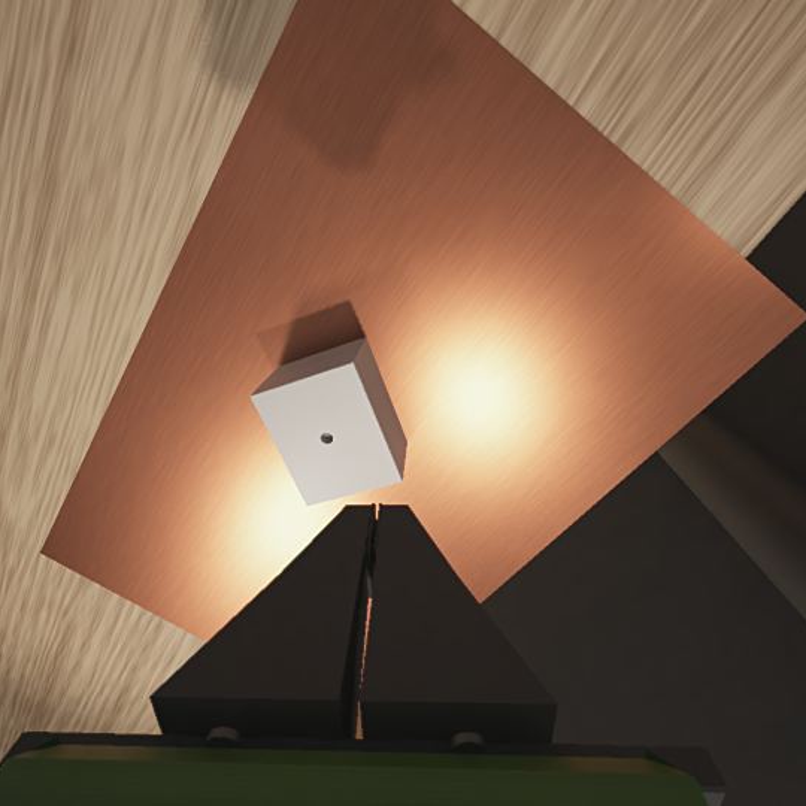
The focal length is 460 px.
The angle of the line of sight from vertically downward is 24°.
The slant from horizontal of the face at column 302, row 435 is 0°.
